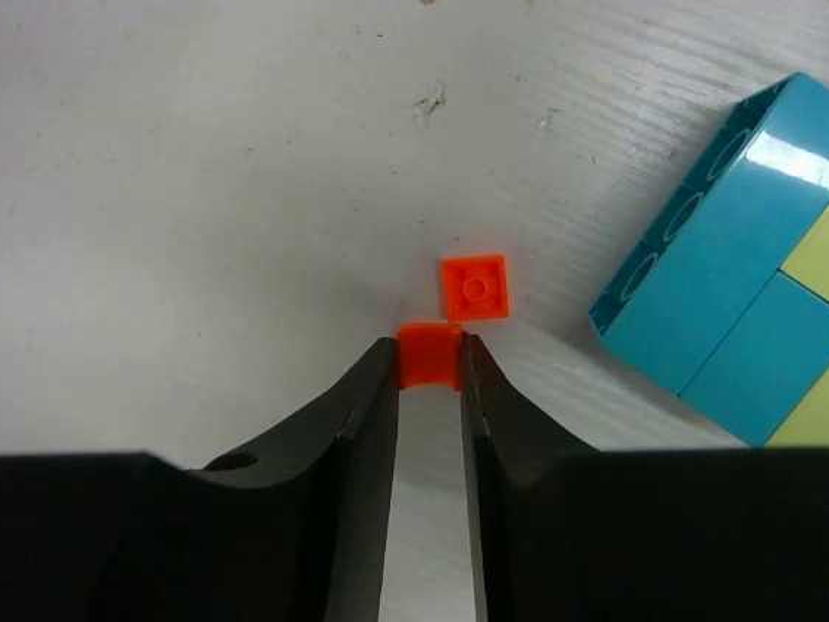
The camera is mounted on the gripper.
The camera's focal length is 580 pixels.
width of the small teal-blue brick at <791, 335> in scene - 19 millimetres
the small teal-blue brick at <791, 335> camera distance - 111 millimetres
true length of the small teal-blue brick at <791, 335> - 31 millimetres
